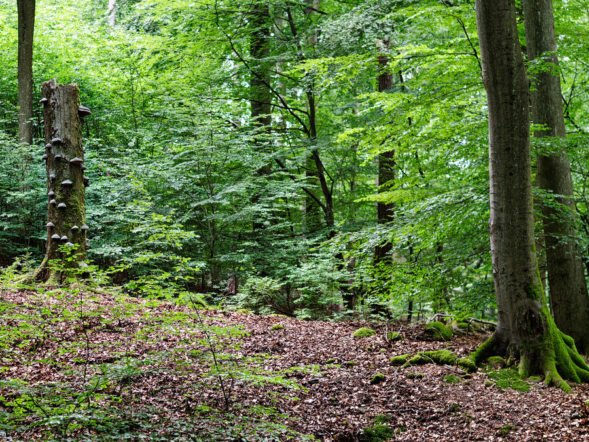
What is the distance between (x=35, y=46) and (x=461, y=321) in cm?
1182

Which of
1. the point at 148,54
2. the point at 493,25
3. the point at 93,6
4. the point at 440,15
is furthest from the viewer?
the point at 93,6

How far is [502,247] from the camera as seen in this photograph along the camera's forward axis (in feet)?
23.6

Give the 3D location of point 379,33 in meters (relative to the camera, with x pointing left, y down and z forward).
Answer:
(-1.43, -3.27, 10.93)

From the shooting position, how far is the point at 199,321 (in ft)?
16.9

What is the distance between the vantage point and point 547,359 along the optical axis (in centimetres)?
709

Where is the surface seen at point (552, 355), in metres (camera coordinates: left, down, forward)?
(-2.84, 1.52, 7.12)

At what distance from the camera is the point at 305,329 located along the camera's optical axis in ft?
29.1

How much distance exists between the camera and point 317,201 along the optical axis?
13.3 meters

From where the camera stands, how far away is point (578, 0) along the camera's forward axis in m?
9.60

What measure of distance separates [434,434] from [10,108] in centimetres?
1209

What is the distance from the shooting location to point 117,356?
15.6 feet

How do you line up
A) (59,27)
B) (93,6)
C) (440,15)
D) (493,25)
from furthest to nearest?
(93,6)
(59,27)
(440,15)
(493,25)

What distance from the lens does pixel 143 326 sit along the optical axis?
5221 millimetres

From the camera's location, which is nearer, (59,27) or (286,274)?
(286,274)

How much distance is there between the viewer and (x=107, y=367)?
4.25m

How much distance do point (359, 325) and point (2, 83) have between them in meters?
10.3

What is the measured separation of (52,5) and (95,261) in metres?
10.5

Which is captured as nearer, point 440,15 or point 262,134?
point 440,15

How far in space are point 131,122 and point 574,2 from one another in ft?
28.9

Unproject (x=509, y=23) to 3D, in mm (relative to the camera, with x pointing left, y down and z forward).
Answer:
(-2369, -2205, 7279)

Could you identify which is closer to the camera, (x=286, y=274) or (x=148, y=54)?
(x=286, y=274)

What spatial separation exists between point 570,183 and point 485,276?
1707 millimetres
